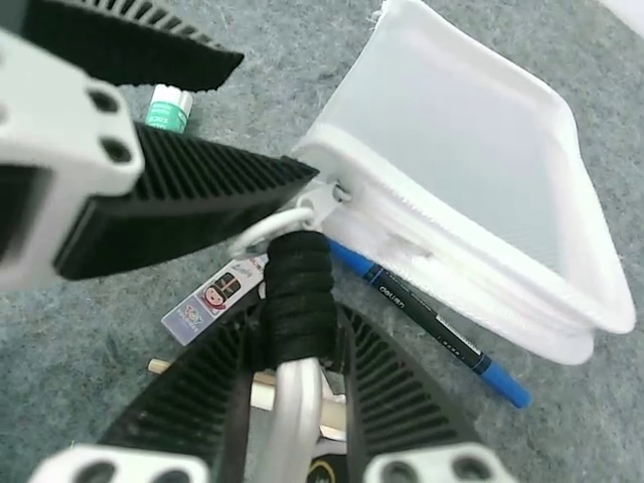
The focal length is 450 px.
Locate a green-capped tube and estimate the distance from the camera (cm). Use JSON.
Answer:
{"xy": [167, 110], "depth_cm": 24.2}

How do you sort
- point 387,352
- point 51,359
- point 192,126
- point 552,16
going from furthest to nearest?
point 552,16 > point 192,126 > point 51,359 > point 387,352

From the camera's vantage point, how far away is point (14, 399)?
0.19 m

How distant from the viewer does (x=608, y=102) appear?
0.32 meters

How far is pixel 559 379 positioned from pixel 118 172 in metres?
0.24

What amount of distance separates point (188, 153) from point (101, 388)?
154 millimetres

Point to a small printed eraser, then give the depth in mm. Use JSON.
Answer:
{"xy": [211, 296], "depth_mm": 217}

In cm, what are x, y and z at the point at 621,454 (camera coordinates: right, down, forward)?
(14.8, 10.9, 23.2)

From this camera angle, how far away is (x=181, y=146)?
9.3 cm

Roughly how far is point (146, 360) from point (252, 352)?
0.380 feet

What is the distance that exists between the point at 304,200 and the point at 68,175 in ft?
0.24

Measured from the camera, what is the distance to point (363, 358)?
0.11m

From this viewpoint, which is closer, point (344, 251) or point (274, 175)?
point (274, 175)

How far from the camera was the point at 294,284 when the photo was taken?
0.391 feet

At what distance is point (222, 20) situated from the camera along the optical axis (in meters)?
0.29

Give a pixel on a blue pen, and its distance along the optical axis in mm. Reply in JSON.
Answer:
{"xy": [433, 326], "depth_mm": 234}

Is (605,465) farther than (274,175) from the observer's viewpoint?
Yes

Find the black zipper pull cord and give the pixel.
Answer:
(298,273)

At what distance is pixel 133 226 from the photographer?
7.6cm

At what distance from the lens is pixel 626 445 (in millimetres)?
234

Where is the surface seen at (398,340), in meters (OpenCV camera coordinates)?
(0.034, 0.050, 0.231)
